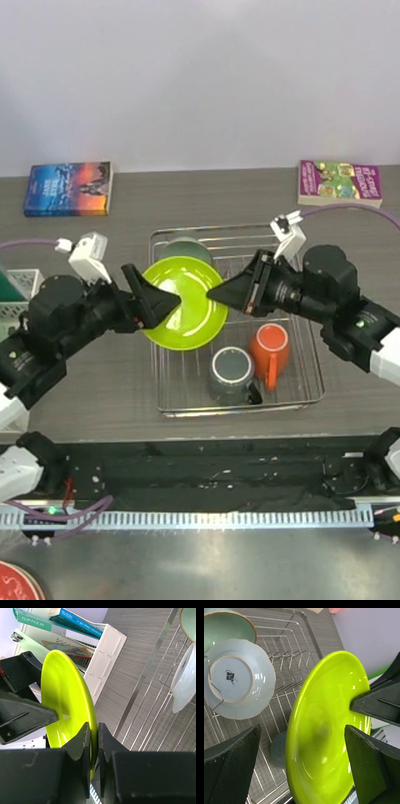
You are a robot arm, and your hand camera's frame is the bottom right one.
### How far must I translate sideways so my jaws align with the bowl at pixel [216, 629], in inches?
left by 5.9 in

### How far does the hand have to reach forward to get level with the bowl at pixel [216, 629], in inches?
~7.7 in

